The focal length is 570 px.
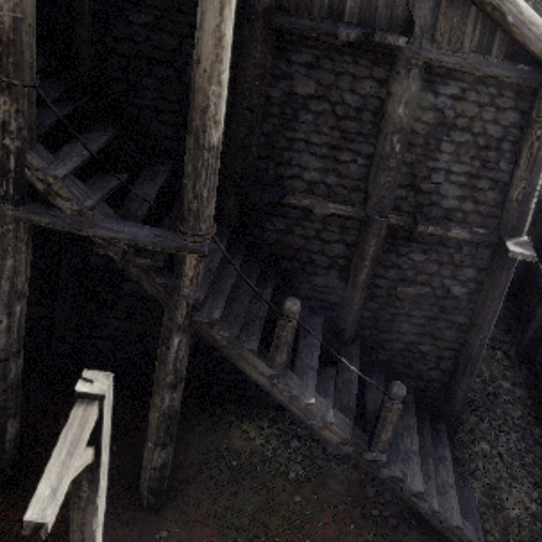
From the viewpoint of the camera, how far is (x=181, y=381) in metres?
9.32

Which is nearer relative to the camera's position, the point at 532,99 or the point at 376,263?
the point at 532,99

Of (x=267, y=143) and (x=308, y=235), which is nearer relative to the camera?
(x=267, y=143)

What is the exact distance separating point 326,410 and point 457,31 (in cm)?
627

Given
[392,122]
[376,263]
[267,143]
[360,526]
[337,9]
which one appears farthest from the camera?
[360,526]

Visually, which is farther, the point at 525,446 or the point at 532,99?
the point at 525,446

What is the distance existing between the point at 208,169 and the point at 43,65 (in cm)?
320

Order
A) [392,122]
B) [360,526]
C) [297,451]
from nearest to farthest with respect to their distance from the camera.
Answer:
[392,122], [360,526], [297,451]

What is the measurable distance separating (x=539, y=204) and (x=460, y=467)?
5.75 meters

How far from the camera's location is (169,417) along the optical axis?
9591mm

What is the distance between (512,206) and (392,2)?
3.95 m

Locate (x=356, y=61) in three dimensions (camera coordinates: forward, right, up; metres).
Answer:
(8.54, 1.34, 3.30)

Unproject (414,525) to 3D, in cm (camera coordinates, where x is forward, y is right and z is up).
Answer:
(1088, 268, -454)

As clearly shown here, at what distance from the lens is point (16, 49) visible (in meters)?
6.93

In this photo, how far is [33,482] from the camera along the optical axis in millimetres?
10854

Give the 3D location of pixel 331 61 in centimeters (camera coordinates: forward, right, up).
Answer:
(860, 95, 330)

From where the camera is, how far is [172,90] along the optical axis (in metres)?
9.18

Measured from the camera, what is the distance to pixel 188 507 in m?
10.8

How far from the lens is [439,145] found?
8995 millimetres

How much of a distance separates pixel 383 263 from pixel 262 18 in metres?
4.68

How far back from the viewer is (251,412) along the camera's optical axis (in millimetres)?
12226

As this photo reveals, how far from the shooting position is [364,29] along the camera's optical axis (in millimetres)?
7976

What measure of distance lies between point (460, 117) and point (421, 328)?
167 inches
